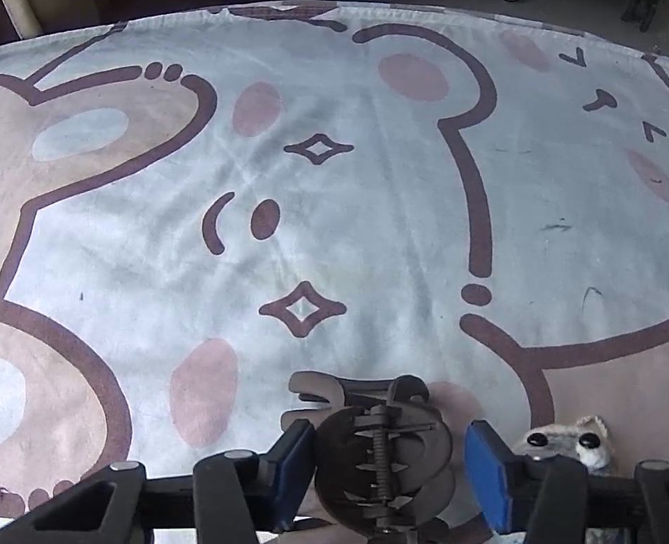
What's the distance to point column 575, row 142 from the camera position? Somewhere near 315 mm.
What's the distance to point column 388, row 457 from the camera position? Somewhere near 143 mm.
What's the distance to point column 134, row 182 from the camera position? Somewhere near 275 mm.
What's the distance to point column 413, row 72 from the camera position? Somewhere near 333 mm.
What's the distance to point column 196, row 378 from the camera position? Somewhere near 217 mm.
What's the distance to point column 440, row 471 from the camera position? Somewhere near 141 mm.
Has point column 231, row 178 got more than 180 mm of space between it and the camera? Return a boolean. true
